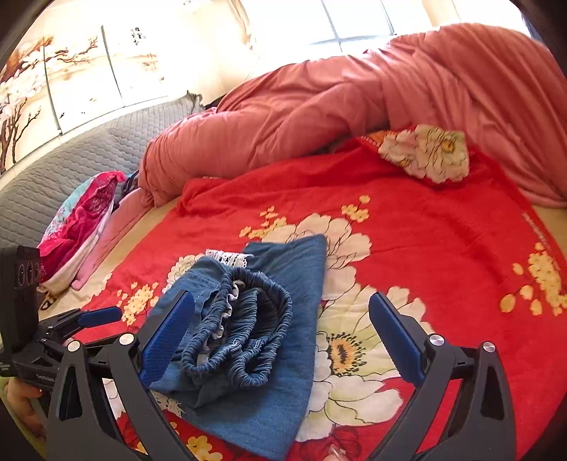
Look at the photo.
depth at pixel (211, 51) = 2035 millimeters
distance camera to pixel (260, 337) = 156 millimeters
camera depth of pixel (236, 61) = 2103 millimeters
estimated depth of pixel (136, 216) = 786 millimeters
